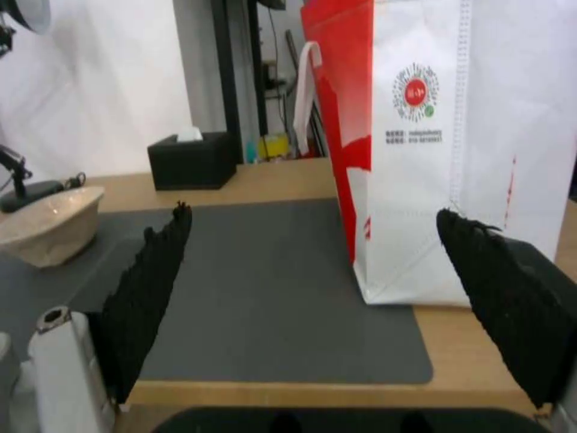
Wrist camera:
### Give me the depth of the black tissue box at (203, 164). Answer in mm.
Approximately 756 mm.

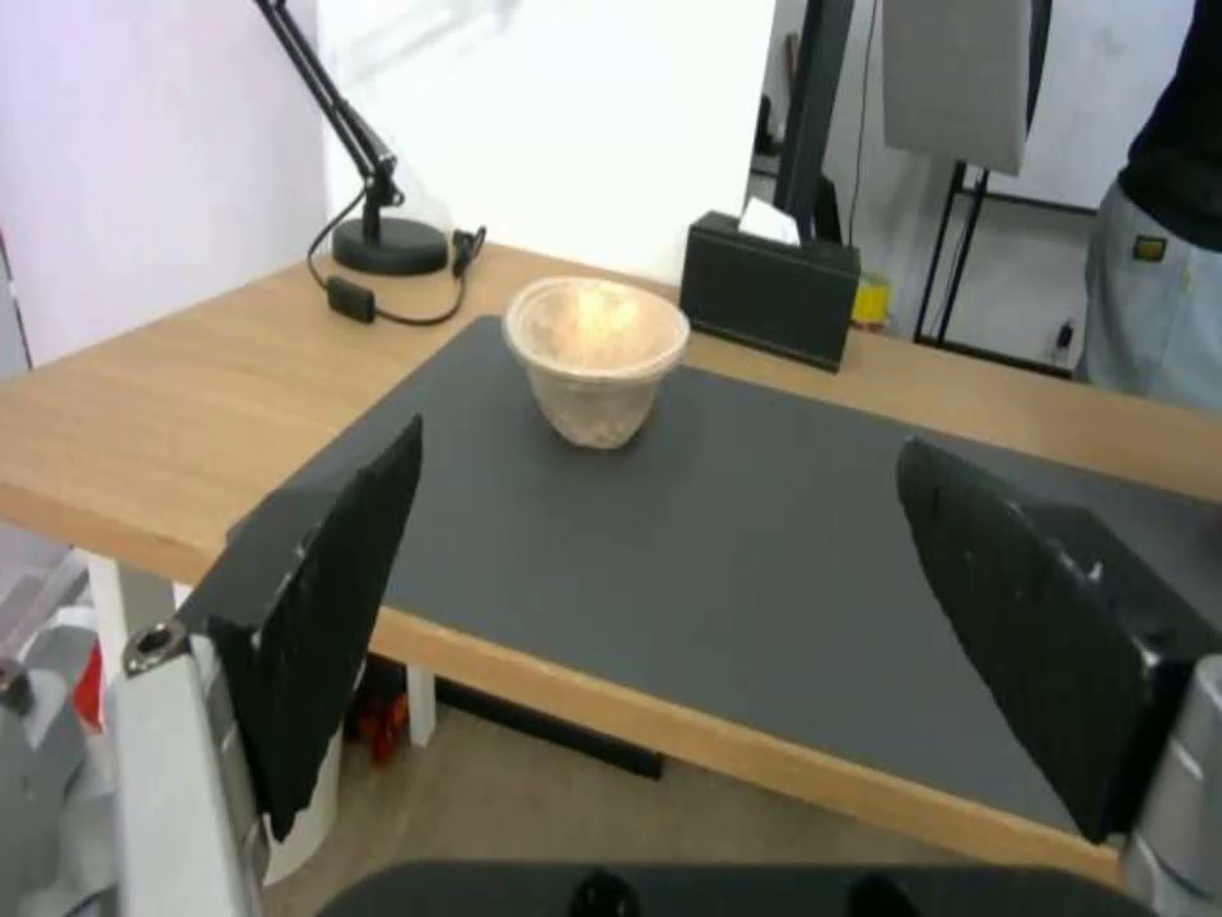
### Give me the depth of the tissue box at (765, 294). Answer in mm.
Approximately 720 mm.

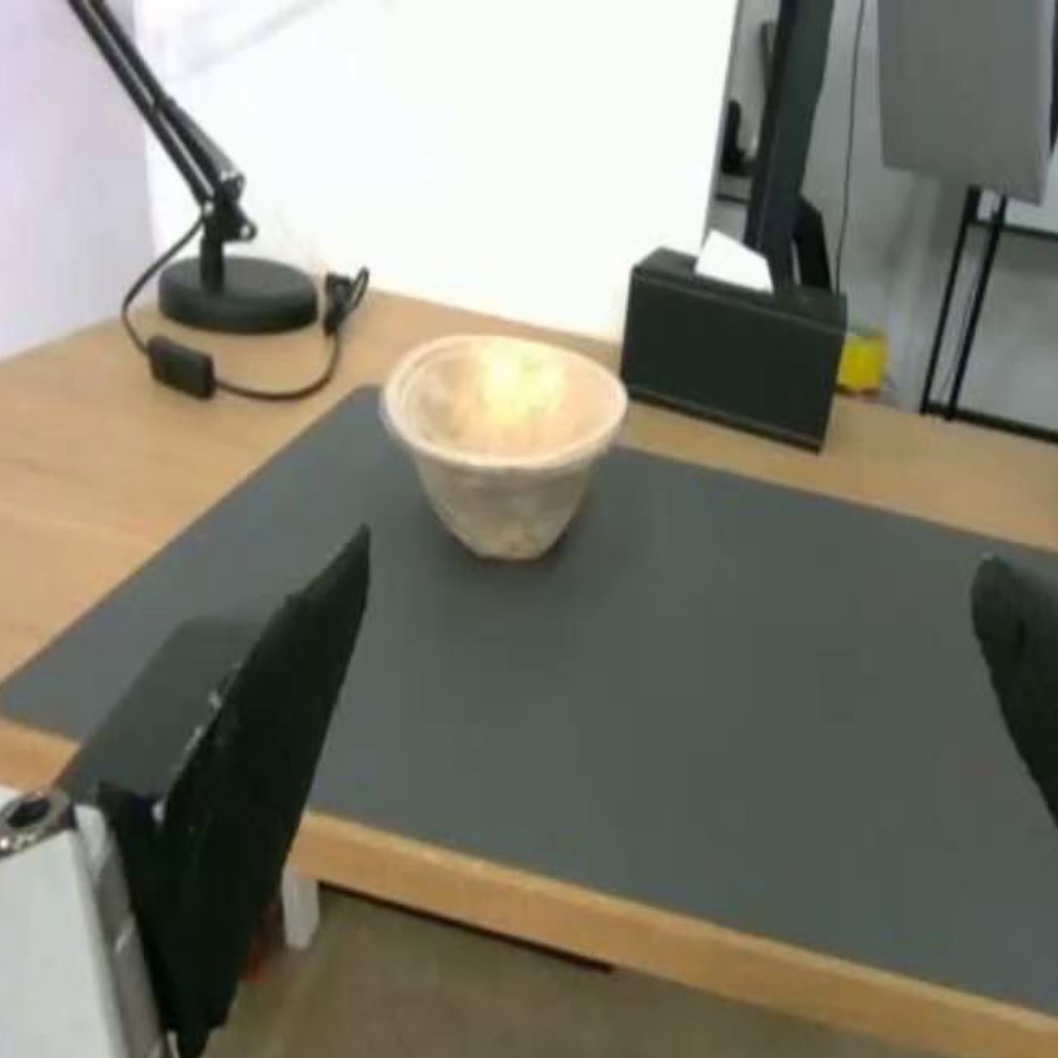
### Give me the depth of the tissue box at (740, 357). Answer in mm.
Approximately 716 mm.

